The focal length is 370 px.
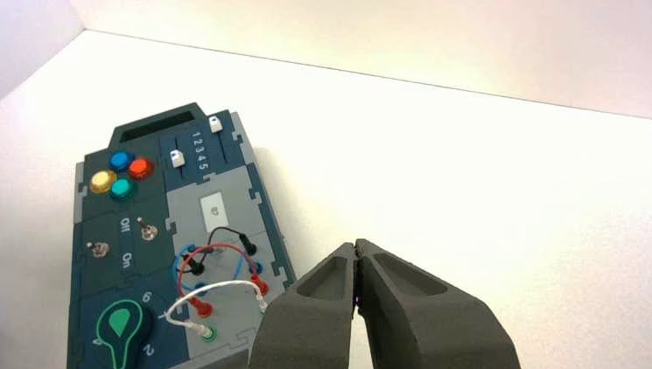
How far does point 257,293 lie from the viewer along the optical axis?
33.5cm

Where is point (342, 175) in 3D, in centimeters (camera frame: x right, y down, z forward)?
(2.4, -1.3, 53.8)

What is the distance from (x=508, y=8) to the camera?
1.615 feet

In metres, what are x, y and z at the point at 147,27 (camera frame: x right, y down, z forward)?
(-0.369, -0.325, 0.774)

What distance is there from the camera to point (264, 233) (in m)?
0.400

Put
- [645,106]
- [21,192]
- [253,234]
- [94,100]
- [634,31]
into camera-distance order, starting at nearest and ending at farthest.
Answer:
[253,234]
[634,31]
[645,106]
[21,192]
[94,100]

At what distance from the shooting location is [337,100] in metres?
0.632

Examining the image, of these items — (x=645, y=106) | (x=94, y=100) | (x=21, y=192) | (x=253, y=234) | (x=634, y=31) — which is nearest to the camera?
(x=253, y=234)

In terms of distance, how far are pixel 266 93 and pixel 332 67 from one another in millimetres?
128

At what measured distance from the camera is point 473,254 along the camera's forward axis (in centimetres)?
44.9

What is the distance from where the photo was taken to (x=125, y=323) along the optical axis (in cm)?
34.3

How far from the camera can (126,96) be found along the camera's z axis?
698 millimetres

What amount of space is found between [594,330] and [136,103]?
0.762 m

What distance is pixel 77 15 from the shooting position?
82.8 centimetres

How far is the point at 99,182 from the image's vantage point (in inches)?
18.04

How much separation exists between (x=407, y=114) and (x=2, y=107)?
76.2cm

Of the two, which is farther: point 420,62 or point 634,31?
point 420,62

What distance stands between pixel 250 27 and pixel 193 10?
116mm

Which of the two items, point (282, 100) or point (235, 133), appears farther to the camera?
point (282, 100)

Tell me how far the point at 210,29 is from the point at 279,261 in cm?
53.2

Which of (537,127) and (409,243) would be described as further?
(537,127)

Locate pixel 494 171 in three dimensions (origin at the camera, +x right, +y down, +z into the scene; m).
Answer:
(0.234, -0.017, 0.515)

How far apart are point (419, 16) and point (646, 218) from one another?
399mm
